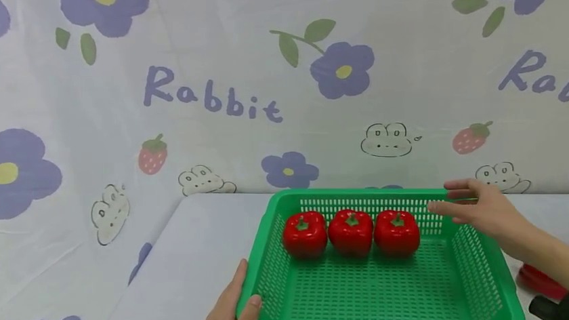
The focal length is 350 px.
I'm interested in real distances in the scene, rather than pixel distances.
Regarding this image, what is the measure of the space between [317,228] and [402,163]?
0.752 feet

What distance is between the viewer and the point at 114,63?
0.593m

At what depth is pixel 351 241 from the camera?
0.562 m

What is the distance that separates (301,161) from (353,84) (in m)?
0.214

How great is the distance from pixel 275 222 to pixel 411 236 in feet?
0.720

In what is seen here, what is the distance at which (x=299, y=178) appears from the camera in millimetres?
749

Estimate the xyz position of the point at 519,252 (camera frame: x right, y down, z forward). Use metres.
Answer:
(0.271, 0.120, 0.380)

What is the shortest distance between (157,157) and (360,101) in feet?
1.352

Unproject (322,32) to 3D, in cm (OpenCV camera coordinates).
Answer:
(5.8, -21.6, 52.8)

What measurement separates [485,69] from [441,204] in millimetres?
273

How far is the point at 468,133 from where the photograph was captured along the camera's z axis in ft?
1.988

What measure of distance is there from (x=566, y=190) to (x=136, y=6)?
35.45 inches

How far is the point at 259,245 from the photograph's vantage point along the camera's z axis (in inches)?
21.48

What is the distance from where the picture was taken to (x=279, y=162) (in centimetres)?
73.5

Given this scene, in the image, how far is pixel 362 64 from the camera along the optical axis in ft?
1.806

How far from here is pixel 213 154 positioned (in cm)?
76.8

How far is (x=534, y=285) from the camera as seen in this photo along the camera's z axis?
494mm

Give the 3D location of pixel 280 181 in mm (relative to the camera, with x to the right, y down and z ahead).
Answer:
(-7, 51, 772)
